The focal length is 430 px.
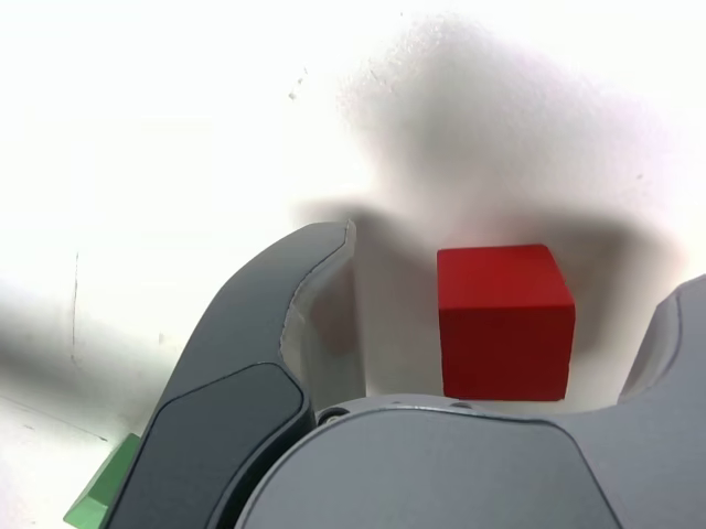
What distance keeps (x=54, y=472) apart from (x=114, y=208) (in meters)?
0.23

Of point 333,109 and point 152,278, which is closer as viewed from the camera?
point 333,109

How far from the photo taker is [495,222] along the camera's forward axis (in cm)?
15.8

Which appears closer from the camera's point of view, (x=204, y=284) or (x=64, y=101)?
(x=64, y=101)

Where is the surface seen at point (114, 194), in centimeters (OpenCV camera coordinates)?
(-9.8, -2.9, 17.8)

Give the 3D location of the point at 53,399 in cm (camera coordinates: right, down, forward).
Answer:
(-17.6, 8.0, 25.4)

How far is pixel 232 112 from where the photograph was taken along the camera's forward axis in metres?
0.15

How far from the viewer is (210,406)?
70mm

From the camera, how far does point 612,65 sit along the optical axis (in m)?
0.13

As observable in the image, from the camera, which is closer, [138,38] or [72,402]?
[138,38]

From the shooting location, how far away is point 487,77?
13.5 cm

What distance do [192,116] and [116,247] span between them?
7.5cm

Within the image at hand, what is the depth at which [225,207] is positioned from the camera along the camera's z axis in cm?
17.3

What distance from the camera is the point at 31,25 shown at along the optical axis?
0.491 feet

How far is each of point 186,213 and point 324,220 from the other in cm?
5.8

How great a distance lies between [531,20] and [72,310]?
23.3cm

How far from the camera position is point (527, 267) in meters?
0.15

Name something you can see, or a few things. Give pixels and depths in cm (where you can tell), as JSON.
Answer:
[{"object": "red cube", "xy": [505, 320], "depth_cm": 13.0}, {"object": "green cube", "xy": [102, 503]}]
